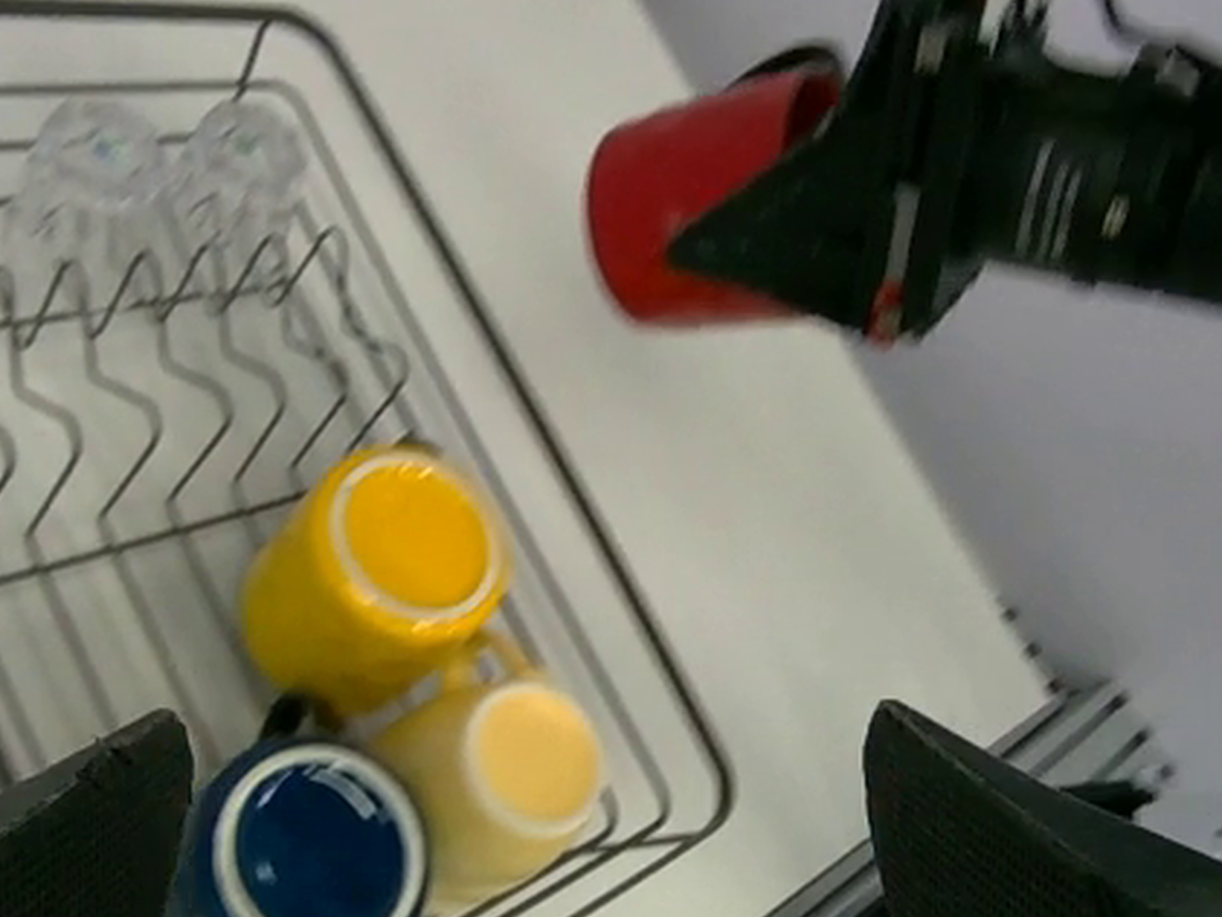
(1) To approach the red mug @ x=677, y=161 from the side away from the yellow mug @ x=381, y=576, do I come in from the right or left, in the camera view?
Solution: right
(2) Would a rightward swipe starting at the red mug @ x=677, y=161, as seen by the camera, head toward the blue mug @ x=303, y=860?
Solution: no
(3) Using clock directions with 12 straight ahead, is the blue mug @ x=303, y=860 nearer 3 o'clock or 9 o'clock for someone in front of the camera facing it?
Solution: 3 o'clock
